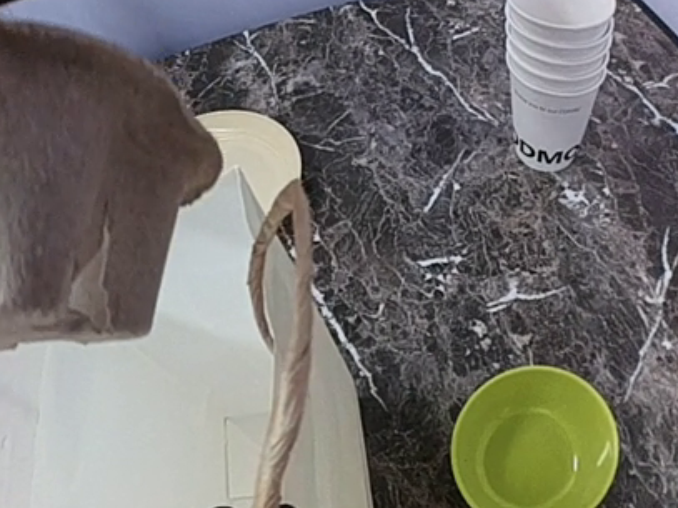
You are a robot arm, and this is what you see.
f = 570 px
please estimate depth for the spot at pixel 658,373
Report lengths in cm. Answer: About 40.1 centimeters.
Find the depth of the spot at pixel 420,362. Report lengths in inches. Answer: About 17.4 inches.
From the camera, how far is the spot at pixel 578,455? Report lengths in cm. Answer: About 36.4 centimeters.
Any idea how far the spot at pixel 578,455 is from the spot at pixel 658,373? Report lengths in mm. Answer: About 103 millimeters.
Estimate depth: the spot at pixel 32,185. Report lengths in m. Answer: About 0.082 meters.
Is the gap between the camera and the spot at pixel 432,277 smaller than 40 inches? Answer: Yes.
